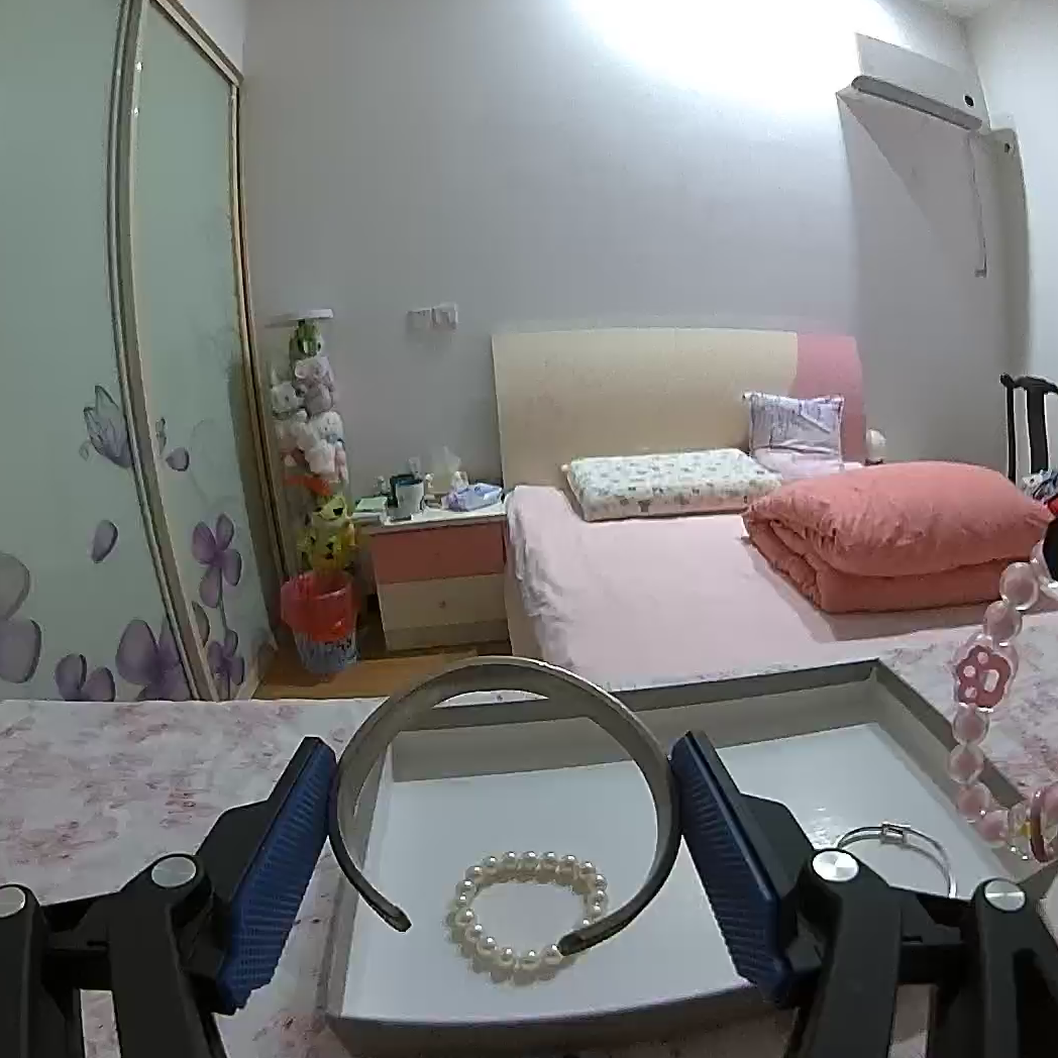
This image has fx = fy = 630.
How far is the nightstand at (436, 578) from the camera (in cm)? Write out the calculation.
Physical span: about 46.5 cm
Edge pixels: (430, 509), (443, 645)
Span in pixels = sqrt((443 - 430)^2 + (645 - 509)^2) = 137 px
Depth = focal length * physical span / span in pixels = 630 * 46.5 / 137 = 213.8 cm
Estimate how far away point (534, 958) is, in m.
0.220
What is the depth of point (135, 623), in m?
1.289
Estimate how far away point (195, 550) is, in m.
1.593
